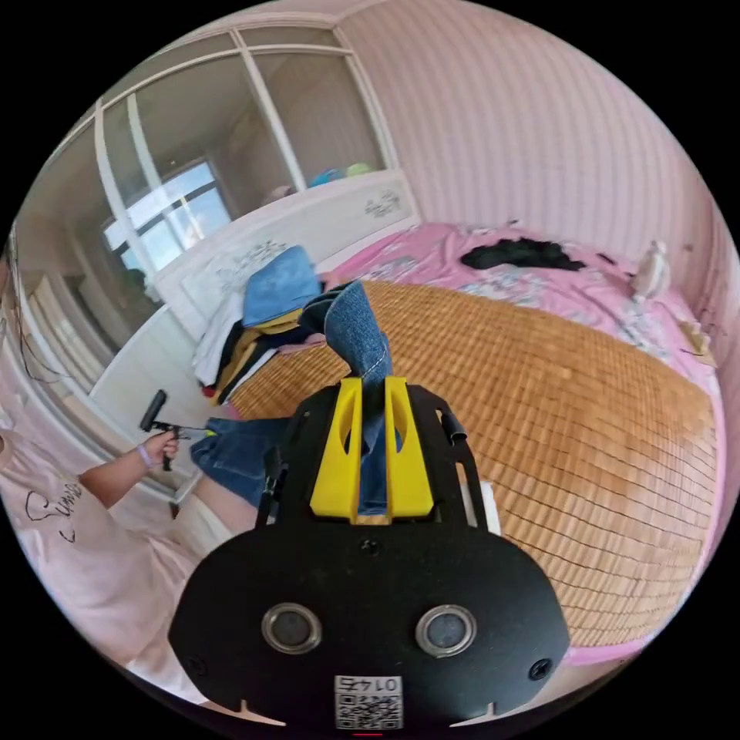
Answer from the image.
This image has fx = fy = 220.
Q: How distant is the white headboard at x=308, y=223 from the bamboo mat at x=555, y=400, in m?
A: Around 1.435 metres, point to point.
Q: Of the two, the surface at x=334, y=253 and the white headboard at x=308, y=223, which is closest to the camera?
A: It's the white headboard at x=308, y=223.
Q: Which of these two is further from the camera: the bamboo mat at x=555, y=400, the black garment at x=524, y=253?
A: The black garment is further away.
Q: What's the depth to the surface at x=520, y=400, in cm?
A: That's 45.8 centimetres.
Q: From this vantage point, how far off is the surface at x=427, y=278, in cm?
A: Depth: 93.5 centimetres.
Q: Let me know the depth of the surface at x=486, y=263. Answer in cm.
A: Approximately 89.3 centimetres.
